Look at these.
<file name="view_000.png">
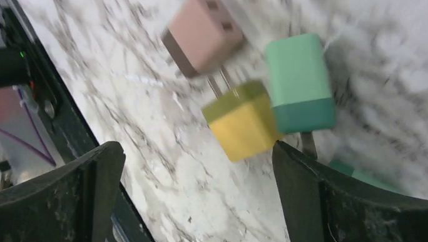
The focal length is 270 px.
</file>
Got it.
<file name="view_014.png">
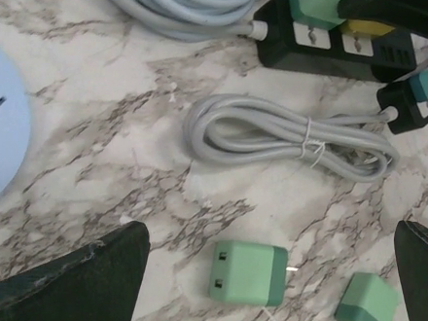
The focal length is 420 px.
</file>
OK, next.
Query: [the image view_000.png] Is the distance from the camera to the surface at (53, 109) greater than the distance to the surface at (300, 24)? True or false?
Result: true
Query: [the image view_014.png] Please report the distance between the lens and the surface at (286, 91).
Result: Maybe 34 centimetres.
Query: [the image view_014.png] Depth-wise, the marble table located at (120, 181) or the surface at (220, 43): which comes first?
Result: I'd say the marble table located at (120, 181).
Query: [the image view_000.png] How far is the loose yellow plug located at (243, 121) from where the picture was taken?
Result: That's 17 centimetres.
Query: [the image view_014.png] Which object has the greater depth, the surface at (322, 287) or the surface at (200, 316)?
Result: My answer is the surface at (322, 287).
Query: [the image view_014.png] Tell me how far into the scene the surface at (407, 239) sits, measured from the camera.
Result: Roughly 13 centimetres from the viewpoint.
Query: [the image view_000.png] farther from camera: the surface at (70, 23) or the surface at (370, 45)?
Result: The surface at (70, 23), by depth.
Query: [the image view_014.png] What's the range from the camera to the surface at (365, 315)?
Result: The camera is 31 centimetres from the surface at (365, 315).
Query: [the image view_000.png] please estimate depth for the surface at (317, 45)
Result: Close to 14 centimetres.
